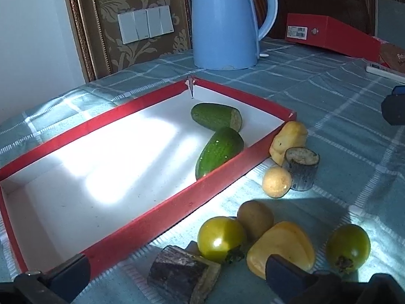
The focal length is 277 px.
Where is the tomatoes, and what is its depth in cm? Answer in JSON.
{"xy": [221, 240], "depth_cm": 18.1}
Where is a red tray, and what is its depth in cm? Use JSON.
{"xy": [128, 243], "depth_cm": 19.9}
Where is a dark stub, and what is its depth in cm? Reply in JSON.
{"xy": [182, 280], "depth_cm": 15.8}
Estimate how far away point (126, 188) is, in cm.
27.0
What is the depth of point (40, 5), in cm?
52.6
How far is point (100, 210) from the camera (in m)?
0.25
